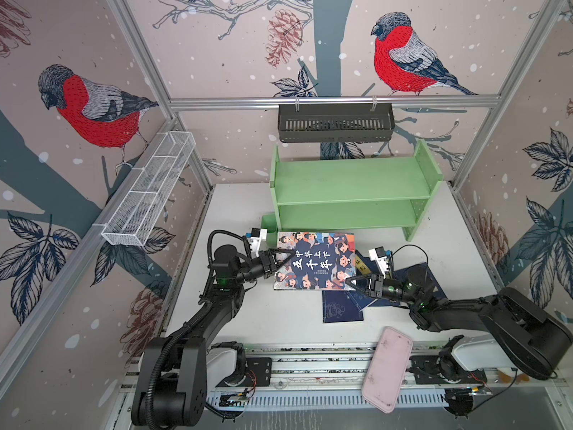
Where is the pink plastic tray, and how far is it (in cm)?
(386, 374), 71.7 cm
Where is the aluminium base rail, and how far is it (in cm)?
(304, 376), 74.7 cm
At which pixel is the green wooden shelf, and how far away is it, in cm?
(356, 193), 81.8 cm
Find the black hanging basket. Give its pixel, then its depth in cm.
(298, 123), 95.0 cm
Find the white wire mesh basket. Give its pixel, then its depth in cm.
(131, 223), 70.7 cm
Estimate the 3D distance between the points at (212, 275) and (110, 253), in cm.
30.5
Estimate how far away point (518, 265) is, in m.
0.878
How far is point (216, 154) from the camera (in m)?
1.137
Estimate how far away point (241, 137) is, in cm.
108.1
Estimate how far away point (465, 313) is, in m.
0.541
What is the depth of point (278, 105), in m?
0.917
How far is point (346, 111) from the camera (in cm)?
94.5
